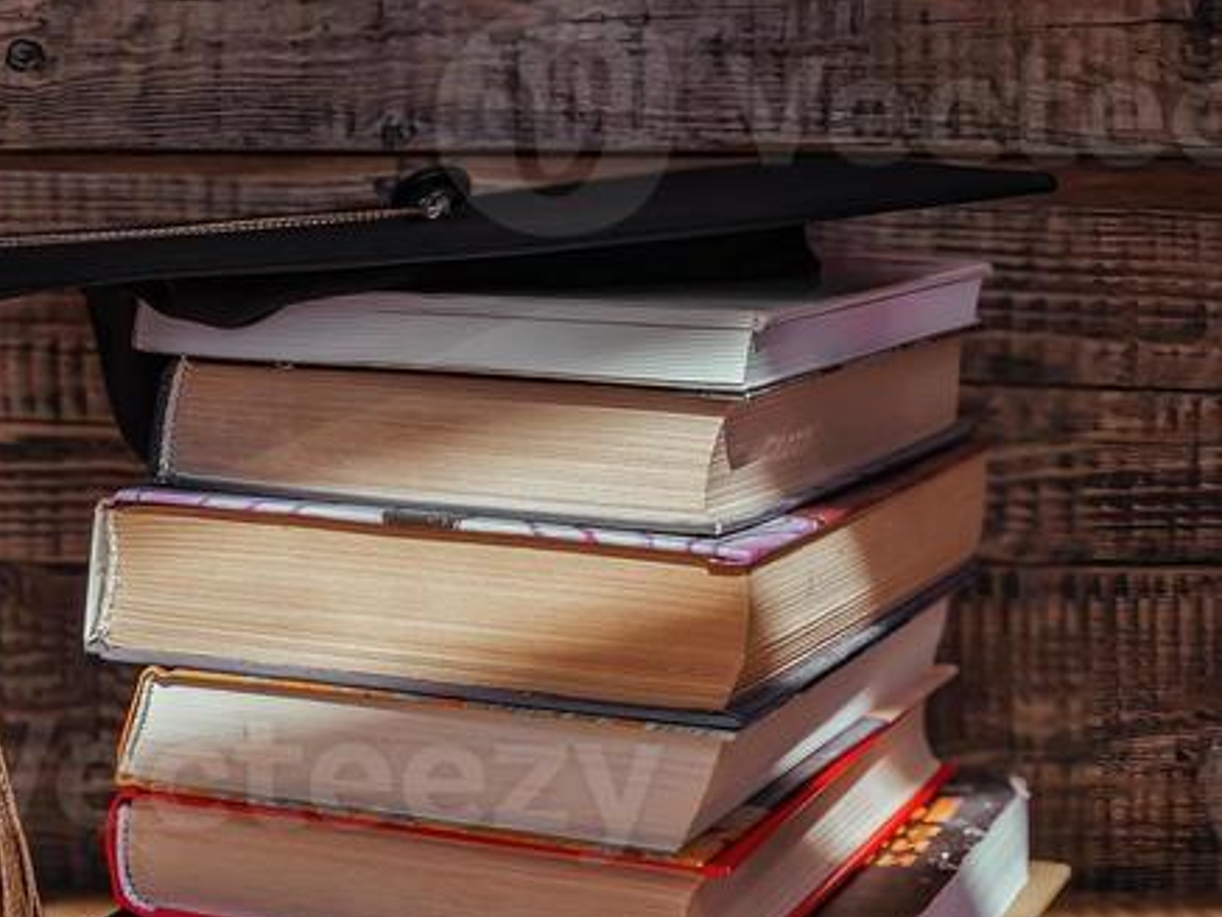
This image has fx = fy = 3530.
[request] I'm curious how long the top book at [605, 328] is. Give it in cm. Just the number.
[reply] 20.0
